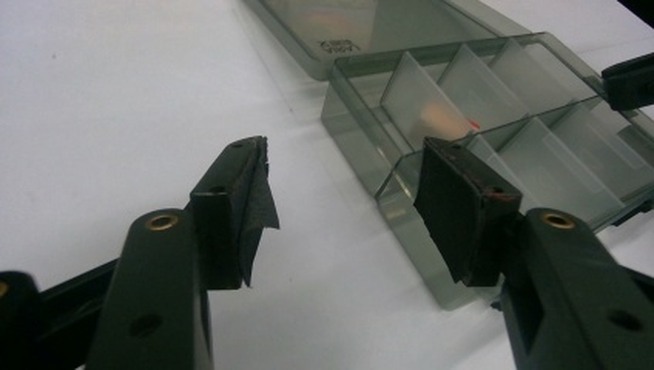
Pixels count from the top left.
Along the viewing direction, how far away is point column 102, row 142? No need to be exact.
That's 0.16 m.
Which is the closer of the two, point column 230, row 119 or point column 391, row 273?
Point column 391, row 273, it seems.
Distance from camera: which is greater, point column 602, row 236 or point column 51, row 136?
The farther one is point column 602, row 236.
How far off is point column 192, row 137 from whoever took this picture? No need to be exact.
0.17 m or so.
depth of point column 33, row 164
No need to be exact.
I'd say 0.14 m.
